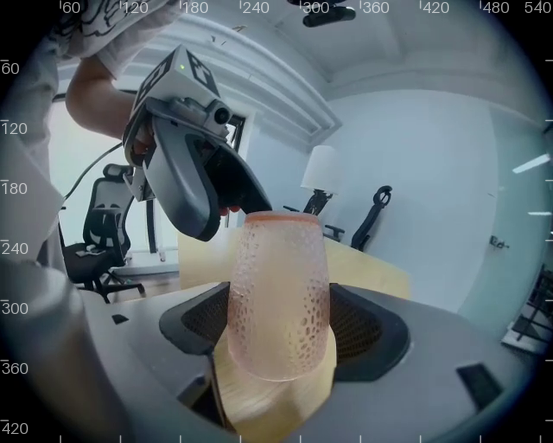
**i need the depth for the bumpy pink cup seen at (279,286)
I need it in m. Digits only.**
0.062

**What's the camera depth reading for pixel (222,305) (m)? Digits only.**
0.069

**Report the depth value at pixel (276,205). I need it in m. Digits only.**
1.797

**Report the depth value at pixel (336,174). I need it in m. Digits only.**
0.453

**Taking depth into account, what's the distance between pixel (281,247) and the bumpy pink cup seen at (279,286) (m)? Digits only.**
0.019

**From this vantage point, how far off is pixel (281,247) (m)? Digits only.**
0.066

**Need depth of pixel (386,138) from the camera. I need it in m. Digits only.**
1.052

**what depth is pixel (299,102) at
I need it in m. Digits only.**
1.244

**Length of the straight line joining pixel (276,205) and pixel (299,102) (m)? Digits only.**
1.347

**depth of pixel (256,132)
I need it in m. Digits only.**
1.291

